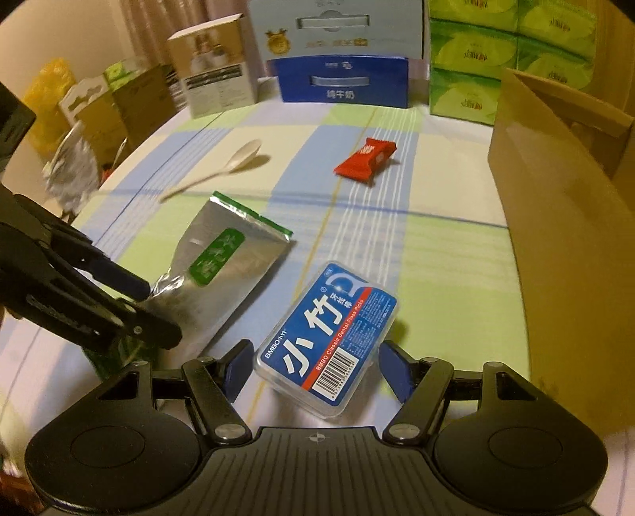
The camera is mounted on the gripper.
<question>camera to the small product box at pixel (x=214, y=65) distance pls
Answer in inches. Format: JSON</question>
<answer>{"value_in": 16.2}</answer>
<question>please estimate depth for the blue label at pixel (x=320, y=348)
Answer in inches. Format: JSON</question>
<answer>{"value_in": 5.2}</answer>
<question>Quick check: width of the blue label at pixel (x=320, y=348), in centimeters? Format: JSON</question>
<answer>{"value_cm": 4.1}</answer>
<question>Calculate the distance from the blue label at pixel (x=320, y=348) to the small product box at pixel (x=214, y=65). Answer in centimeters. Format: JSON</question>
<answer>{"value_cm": 52.7}</answer>
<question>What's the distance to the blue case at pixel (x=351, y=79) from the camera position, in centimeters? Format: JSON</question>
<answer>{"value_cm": 40.1}</answer>
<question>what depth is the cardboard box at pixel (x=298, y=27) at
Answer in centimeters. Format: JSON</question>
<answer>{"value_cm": 34.6}</answer>
